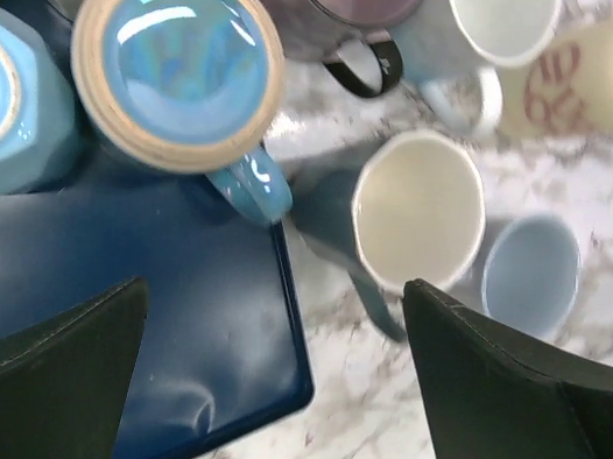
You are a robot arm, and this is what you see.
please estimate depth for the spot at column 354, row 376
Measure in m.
Its depth is about 0.361m.

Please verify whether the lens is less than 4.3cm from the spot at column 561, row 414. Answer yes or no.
no

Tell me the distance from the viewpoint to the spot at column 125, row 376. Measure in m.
Somewhere near 0.130m.

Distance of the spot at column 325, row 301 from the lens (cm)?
About 34.3cm.

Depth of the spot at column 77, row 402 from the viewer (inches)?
The depth is 4.0in.

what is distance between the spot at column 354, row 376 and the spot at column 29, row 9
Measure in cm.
They're about 32.7cm apart.

